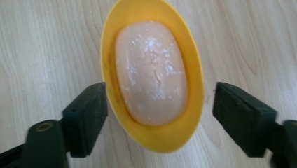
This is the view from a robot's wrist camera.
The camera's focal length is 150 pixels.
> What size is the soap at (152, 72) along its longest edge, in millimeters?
95 mm
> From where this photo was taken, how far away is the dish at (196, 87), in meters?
0.132 m
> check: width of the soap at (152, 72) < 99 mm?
Yes
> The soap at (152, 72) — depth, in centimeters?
13.1 cm
